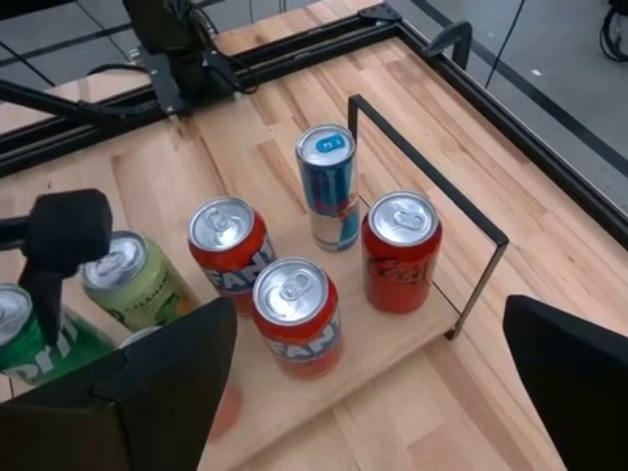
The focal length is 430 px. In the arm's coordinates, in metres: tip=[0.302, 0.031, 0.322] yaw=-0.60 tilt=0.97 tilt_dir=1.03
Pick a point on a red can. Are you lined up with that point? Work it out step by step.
Red can: pixel (401, 224)
Where the gripper would land, going straight down: (378, 468)
Offset right in the picture ≈ 0.026 m
Offset up in the picture ≈ 0.151 m
Picture right, in the arm's axes = (cos(yaw), sin(yaw)) = (cos(-0.60), sin(-0.60)) = (0.825, -0.565)
Picture up, in the arm's axes = (-sin(yaw), cos(yaw)) = (0.565, 0.825)
Move = offset right × picture right + offset up × picture up = 0.026 × (0.825, -0.565) + 0.151 × (0.565, 0.825) = (0.107, 0.110) m
Target = tip + move = (0.302, 0.031) + (0.107, 0.110) = (0.409, 0.141) m
Distance to move = √(0.107² + 0.110²) = 0.153 m
Lined up (within 0.02 m)? 0.153 ≥ 0.02, so no
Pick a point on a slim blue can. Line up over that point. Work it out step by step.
Slim blue can: pixel (326, 145)
Where the gripper would land, going straight down: (378, 468)
Offset right in the picture ≈ -0.032 m
Offset up in the picture ≈ 0.230 m
Picture right, in the arm's axes = (cos(yaw), sin(yaw)) = (cos(-0.60), sin(-0.60)) = (0.825, -0.565)
Picture up, in the arm's axes = (-sin(yaw), cos(yaw)) = (0.565, 0.825)
Move = offset right × picture right + offset up × picture up = -0.032 × (0.825, -0.565) + 0.230 × (0.565, 0.825) = (0.104, 0.208) m
Target = tip + move = (0.302, 0.031) + (0.104, 0.208) = (0.406, 0.239) m
Distance to move = √(0.104² + 0.208²) = 0.233 m
Lined up before moving (within 0.02 m)? 0.233 ≥ 0.02, so no
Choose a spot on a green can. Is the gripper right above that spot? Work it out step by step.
Green can: pixel (134, 283)
Where the gripper would land, going straight down: (378, 468)
Offset right in the picture ≈ -0.182 m
Offset up in the picture ≈ 0.110 m
Picture right, in the arm's axes = (cos(yaw), sin(yaw)) = (cos(-0.60), sin(-0.60)) = (0.825, -0.565)
Picture up, in the arm's axes = (-sin(yaw), cos(yaw)) = (0.565, 0.825)
Move = offset right × picture right + offset up × picture up = -0.182 × (0.825, -0.565) + 0.110 × (0.565, 0.825) = (-0.088, 0.194) m
Target = tip + move = (0.302, 0.031) + (-0.088, 0.194) = (0.214, 0.225) m
Distance to move = √((-0.088)² + 0.194²) = 0.213 m
Lined up (within 0.02 m)? 0.213 ≥ 0.02, so no
